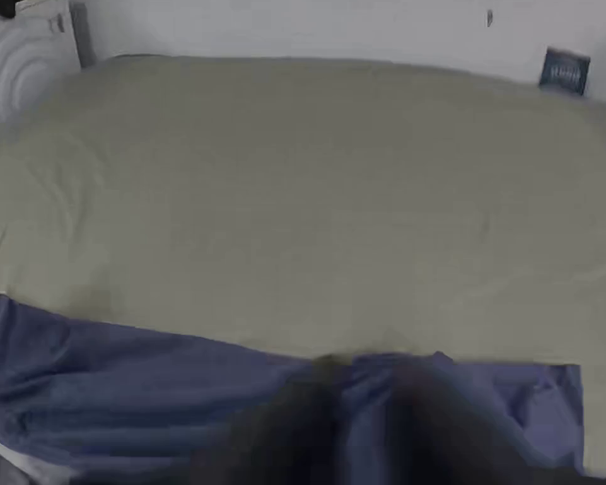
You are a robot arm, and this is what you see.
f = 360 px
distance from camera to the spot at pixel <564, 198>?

around 0.463 metres

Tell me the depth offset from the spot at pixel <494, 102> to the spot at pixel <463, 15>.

around 0.126 metres

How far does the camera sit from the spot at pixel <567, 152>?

around 0.561 metres

